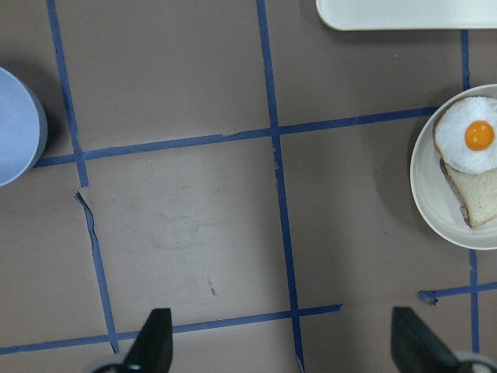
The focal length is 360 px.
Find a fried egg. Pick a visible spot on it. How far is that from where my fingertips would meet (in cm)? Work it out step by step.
Where the fingertips would meet: at (278, 317), depth: about 16.0 cm
Fried egg: at (467, 128), depth: about 41.9 cm
Ahead = object depth - fingertip depth = 41.9 - 16.0 = 25.9 cm
Right of the fingertips: about 24.0 cm
Down from the fingertips: about -12.7 cm
Distance = sqrt(ahead^2 + right^2 + down^2) = sqrt(25.9^2 + 24.0^2 + (-12.7)^2) = 37.5 cm
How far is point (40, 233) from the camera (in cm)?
45.0
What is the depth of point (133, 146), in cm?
43.9
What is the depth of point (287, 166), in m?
0.45
